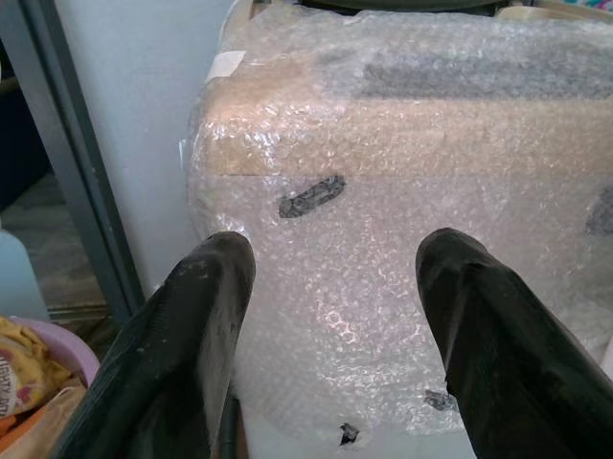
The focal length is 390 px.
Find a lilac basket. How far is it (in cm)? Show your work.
Location: (66, 349)
Edges: (51, 350), (68, 330)
Span in the image = sqrt((68 - 51)^2 + (350 - 330)^2) = 26 px
Real span: about 2.7 cm
Depth = focal length * real span / span in the image = 390 * 2.7 / 26 = 40.5 cm
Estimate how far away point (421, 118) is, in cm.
28.2
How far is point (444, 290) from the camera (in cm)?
8.4
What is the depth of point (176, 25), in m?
0.701
